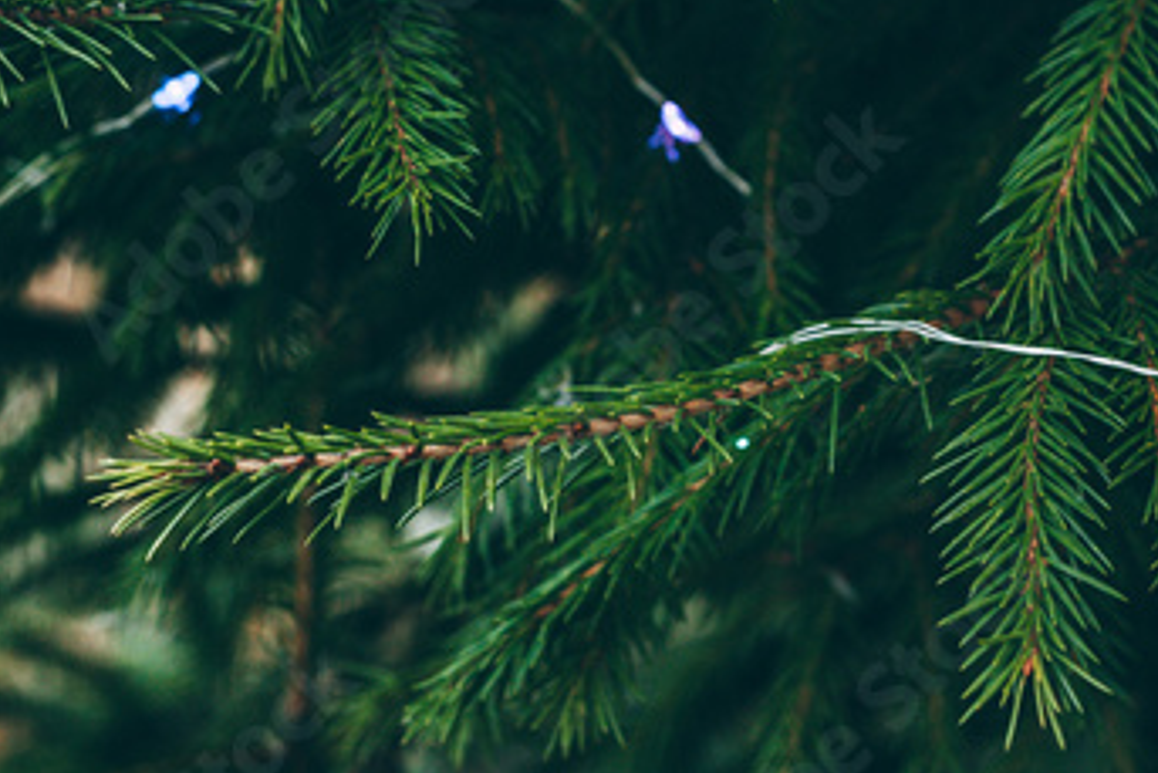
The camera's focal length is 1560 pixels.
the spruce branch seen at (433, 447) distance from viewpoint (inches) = 12.3
